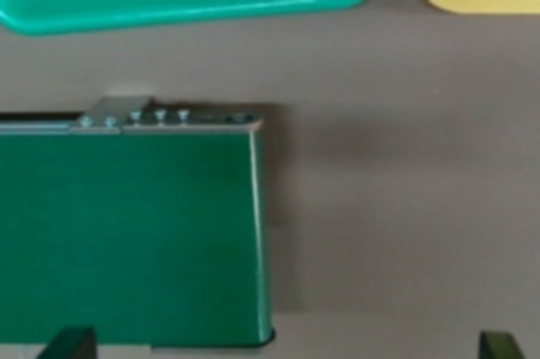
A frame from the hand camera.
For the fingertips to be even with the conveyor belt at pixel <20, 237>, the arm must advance 24cm.
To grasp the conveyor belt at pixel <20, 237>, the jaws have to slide left.
